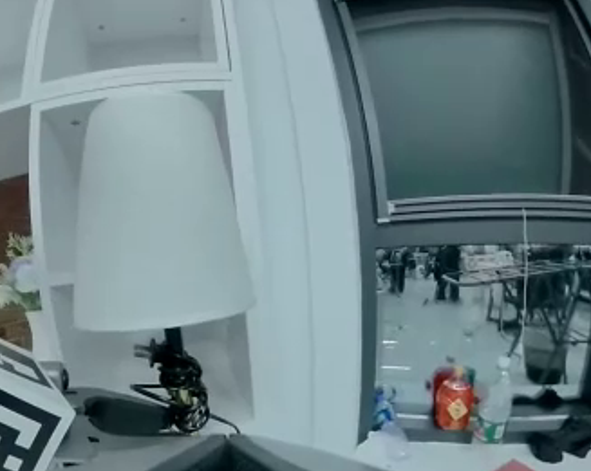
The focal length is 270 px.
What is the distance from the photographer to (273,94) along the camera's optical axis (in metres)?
0.584

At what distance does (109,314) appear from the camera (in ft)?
0.457

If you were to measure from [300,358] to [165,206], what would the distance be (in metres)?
0.466

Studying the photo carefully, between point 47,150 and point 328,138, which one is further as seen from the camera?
point 328,138

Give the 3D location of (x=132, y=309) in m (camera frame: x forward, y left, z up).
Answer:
(0.142, 0.098, -0.042)

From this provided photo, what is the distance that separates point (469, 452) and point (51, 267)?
1.107 meters

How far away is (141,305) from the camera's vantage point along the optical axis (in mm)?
144

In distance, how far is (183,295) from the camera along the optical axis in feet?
0.516

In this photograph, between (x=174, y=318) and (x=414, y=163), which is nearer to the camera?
(x=174, y=318)

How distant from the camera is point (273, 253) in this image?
55.1cm

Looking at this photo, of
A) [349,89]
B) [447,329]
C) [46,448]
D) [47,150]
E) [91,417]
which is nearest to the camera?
[46,448]

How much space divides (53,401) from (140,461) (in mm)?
86

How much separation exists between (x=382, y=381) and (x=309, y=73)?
0.966 m

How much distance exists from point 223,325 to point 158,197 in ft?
1.481

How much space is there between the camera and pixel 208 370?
51.1cm

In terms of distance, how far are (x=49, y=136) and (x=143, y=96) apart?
25.0 centimetres

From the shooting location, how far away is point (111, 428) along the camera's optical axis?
0.446 ft

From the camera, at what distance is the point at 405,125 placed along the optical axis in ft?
2.694

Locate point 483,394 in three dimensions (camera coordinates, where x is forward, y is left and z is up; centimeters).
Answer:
(73.2, -63.8, -46.4)

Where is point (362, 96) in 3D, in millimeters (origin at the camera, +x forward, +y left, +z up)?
(828, -206, 417)

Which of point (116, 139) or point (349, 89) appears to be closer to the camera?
point (116, 139)

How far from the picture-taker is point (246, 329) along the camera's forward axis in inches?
13.54

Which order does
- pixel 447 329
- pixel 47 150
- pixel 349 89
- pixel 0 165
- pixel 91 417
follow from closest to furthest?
pixel 91 417 → pixel 47 150 → pixel 0 165 → pixel 349 89 → pixel 447 329
